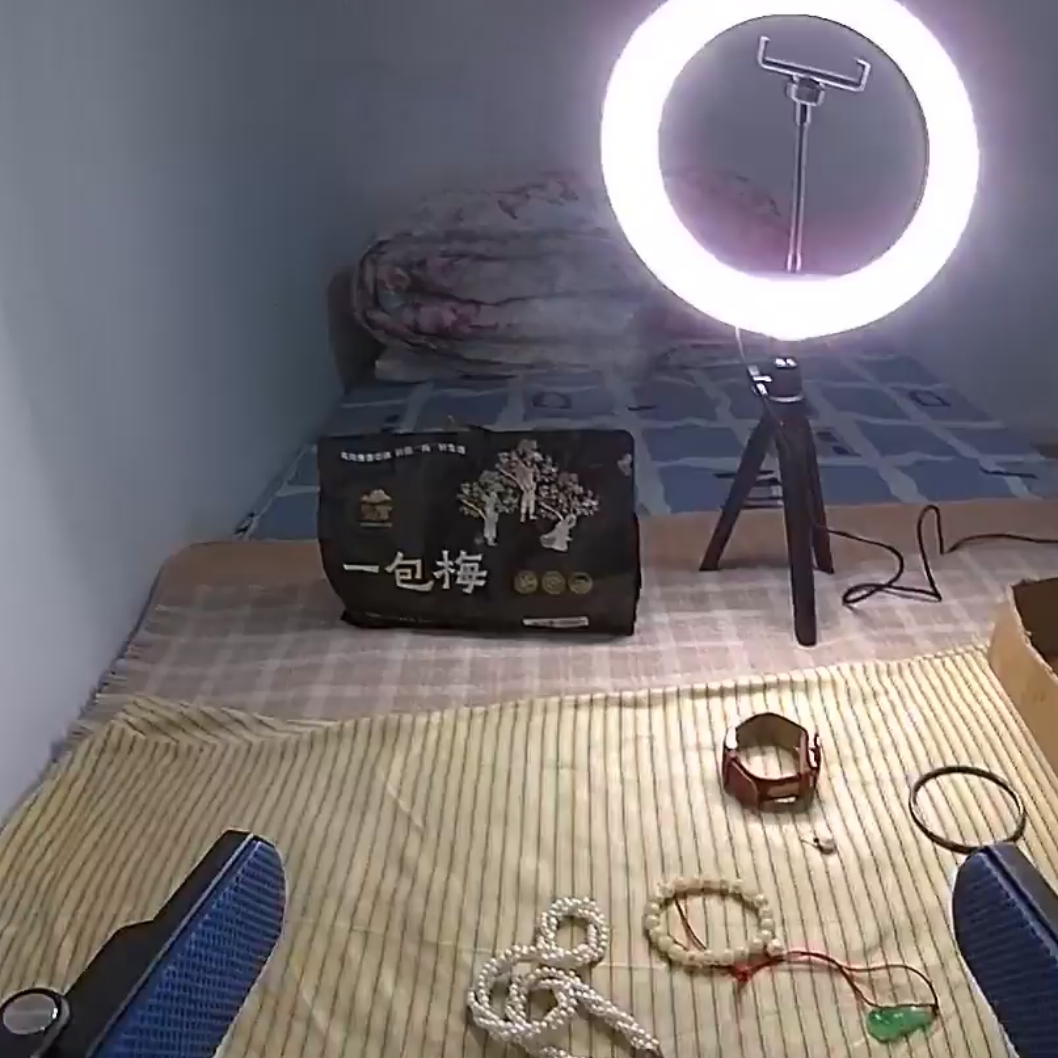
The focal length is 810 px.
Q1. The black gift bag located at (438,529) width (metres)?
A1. Something like 0.144 metres.

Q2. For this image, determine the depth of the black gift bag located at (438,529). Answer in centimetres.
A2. It's 57.5 centimetres away.

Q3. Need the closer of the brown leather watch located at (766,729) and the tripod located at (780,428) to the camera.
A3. The brown leather watch, I think.

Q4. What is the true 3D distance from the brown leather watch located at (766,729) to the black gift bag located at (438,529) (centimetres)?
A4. ~27.1 centimetres

